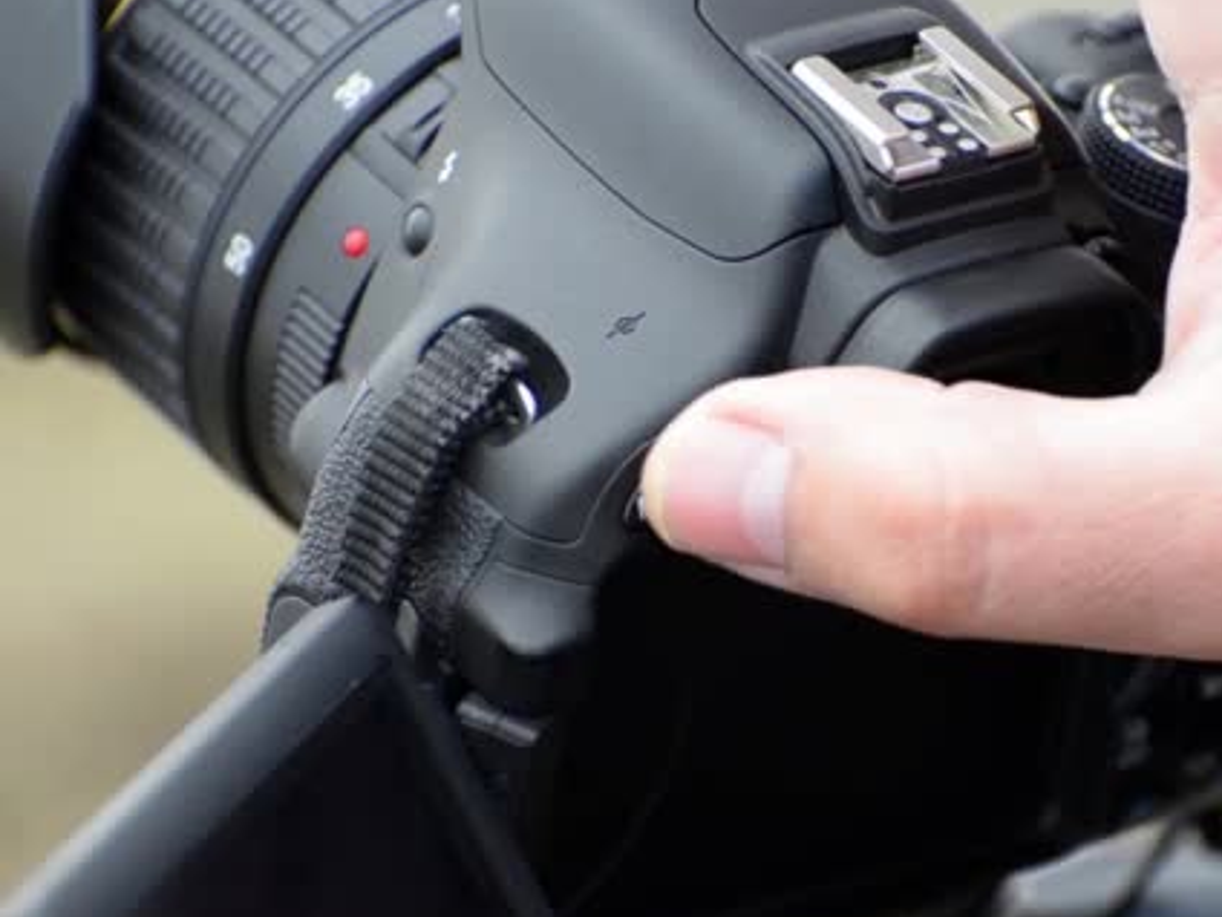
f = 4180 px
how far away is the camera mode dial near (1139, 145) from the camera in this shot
It's roughly 44.5 cm from the lens.
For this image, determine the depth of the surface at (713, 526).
Roughly 38.6 cm from the viewpoint.
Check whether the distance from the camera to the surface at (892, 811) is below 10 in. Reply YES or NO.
NO
